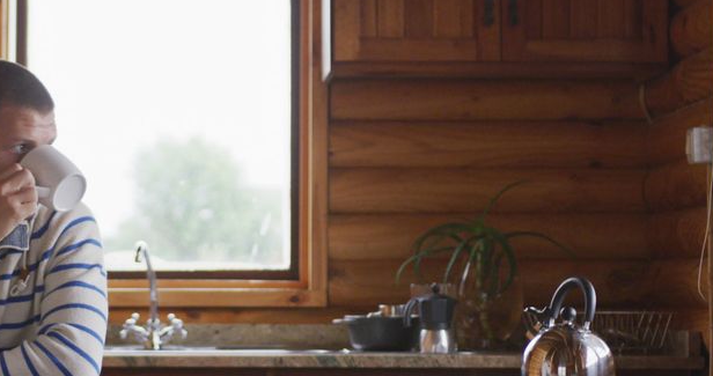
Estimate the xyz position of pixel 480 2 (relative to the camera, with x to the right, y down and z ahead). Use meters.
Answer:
(0.34, -0.51, 3.62)

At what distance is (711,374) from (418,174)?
1.06m

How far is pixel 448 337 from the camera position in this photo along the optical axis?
3.45 meters

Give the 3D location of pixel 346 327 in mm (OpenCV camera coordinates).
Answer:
(-29, 397, 3711)

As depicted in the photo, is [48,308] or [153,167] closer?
[48,308]

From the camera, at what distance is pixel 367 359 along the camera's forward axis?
3.26 meters

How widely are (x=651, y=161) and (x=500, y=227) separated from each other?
48cm

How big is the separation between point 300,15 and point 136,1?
521 millimetres

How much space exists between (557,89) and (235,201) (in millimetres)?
1033

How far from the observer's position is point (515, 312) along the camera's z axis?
3.62 metres

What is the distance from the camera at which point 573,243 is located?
3916 millimetres

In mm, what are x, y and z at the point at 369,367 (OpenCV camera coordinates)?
(32, 448, 3272)

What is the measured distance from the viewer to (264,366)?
324cm

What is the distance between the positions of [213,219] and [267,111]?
374mm

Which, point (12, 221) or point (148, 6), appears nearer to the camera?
point (12, 221)

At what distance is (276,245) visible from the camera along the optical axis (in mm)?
4004

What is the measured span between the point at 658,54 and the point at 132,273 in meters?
1.66

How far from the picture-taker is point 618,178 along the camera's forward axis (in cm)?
394

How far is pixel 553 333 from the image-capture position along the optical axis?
2581 mm

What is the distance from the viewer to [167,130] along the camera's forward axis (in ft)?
13.2

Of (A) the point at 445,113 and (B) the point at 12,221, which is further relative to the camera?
(A) the point at 445,113
